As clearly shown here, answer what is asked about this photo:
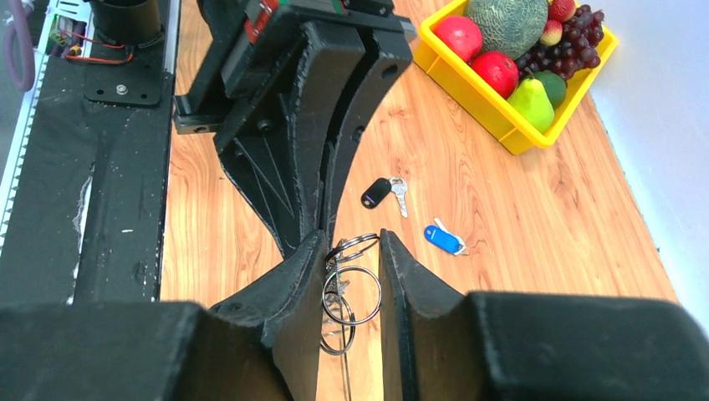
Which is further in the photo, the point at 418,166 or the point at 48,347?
the point at 418,166

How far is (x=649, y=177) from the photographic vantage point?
60.4cm

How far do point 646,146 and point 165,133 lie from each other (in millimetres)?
743

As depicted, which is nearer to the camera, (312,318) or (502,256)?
(312,318)

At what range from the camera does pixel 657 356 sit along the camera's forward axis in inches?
1.22

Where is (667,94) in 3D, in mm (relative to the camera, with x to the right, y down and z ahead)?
(519, -170, 582)

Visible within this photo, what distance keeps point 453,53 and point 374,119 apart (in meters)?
0.143

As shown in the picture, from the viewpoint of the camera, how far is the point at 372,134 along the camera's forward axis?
47.2 cm

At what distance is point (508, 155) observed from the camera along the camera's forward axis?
1.772 ft

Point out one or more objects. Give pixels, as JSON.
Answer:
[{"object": "keyring", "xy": [349, 268]}]

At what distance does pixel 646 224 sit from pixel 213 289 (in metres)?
0.670

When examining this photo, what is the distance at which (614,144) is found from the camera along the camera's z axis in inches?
25.94

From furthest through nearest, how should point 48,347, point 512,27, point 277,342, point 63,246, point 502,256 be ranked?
point 512,27 > point 502,256 > point 63,246 > point 277,342 > point 48,347

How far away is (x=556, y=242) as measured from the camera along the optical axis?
50.5cm

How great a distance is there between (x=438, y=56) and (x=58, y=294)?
507 millimetres

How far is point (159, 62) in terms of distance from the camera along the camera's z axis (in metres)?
0.404

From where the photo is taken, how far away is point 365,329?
373mm

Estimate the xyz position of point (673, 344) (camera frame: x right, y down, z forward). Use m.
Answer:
(0.029, 0.013, 0.032)
